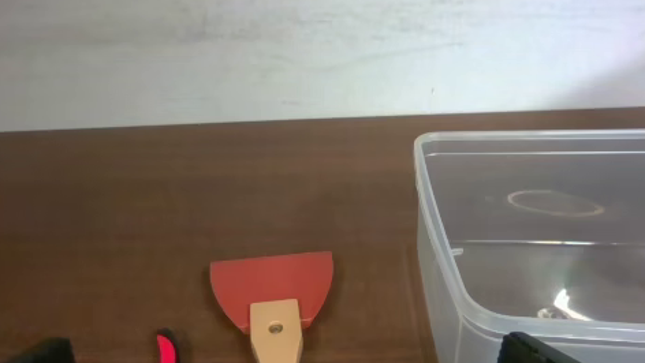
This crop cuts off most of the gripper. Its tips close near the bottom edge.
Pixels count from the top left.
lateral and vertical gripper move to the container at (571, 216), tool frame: 220 mm right and 89 mm down
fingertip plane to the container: 232 mm
